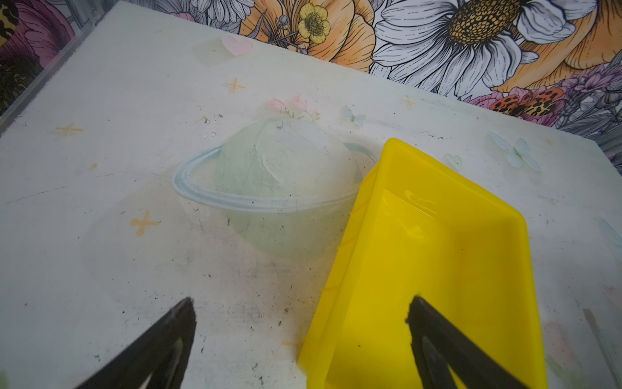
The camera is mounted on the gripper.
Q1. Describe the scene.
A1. An empty yellow plastic bin sits on a worn white surface decorated with a faded ringed planet and small yellow stars. Behind it is a colorful floral pattern with large white and orange blooms. Two dark gripper fingers reach in from the bottom of the view.

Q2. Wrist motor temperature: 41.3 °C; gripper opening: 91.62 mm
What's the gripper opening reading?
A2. 91.62 mm

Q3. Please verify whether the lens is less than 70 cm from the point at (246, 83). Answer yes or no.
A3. Yes.

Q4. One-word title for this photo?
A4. Bin

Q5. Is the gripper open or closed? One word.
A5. Open

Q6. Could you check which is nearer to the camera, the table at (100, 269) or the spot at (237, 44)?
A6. The table.

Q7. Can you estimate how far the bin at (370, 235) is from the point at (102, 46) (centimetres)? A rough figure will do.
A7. 44 cm.

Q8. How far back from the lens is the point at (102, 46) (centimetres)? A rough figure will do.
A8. 31 cm.

